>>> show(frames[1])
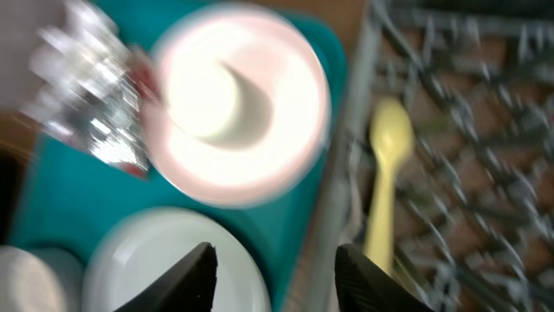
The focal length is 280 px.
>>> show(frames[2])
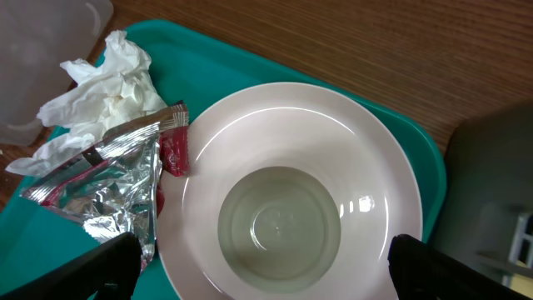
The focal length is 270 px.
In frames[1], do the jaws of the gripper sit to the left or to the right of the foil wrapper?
Right

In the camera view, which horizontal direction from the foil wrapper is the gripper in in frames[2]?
Right

